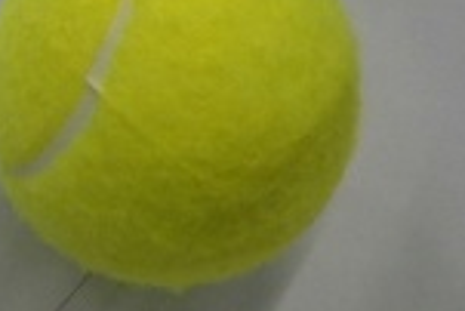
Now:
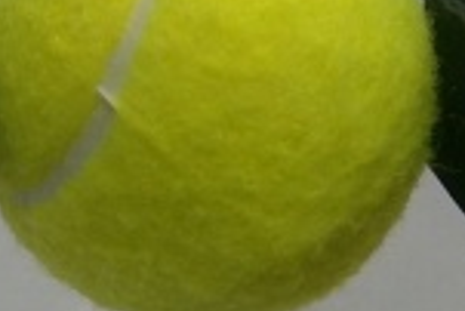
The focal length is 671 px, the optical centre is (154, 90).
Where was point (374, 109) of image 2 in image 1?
moved
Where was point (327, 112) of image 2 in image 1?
moved
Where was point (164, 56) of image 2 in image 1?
moved
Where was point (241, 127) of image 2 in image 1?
moved
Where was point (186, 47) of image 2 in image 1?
moved
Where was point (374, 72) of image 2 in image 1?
moved
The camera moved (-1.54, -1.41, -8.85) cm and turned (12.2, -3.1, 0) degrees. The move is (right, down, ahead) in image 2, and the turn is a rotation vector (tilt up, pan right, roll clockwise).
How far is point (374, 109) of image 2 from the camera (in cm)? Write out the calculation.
In image 1: it moved, so can't triangulate
Depth ≈ 8.5 cm
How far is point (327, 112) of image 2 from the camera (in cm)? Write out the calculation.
In image 1: it moved, so can't triangulate
Depth ≈ 8.2 cm
